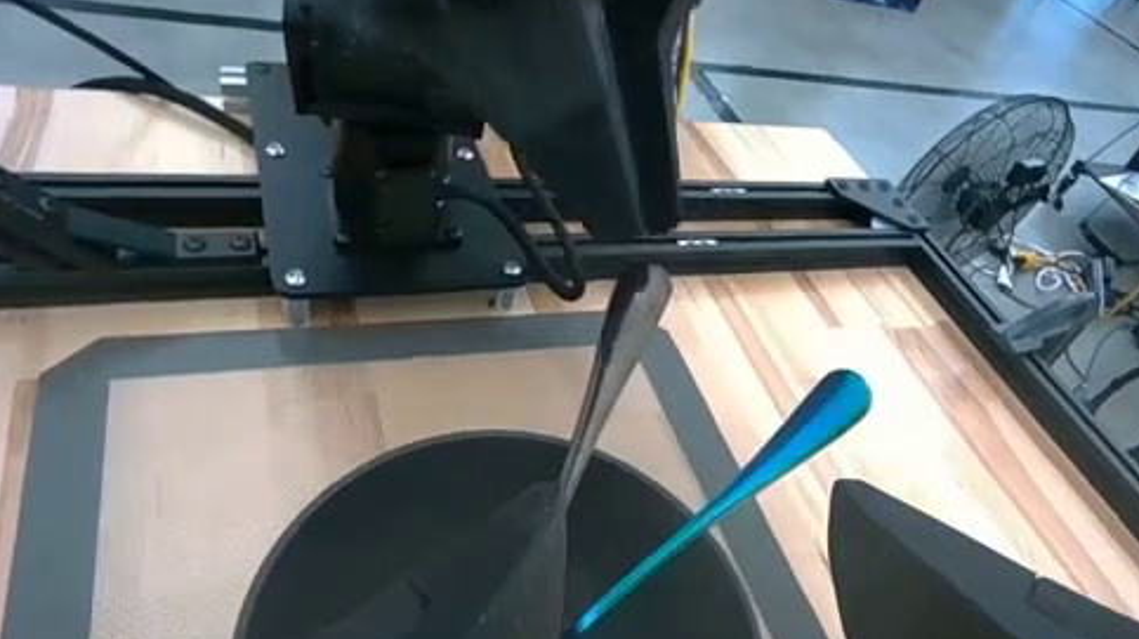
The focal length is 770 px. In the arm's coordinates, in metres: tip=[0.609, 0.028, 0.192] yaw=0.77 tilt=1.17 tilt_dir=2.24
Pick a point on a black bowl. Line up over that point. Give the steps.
Black bowl: at (357, 569)
Going straight down, the gripper lands: below the picture
Gap right in the picture ~ -0.067 m
Gap up in the picture ~ 0.068 m
Picture right, in the arm's axes = (cos(yaw), sin(yaw)) = (cos(0.77), sin(0.77)) = (0.718, 0.696)
Picture up, in the arm's axes = (-sin(yaw), cos(yaw)) = (-0.696, 0.718)
Move = gap right * picture right + gap up * picture up = -0.067 * (0.718, 0.696) + 0.068 * (-0.696, 0.718) = (-0.095, 0.002) m
New position = tip + move = (0.609, 0.028) + (-0.095, 0.002) = (0.514, 0.030) m
Length of the move = sqrt((-0.095)**2 + 0.002**2) = 0.095 m
Already lined up (within 0.02 m)? 0.095 >= 0.02, so no
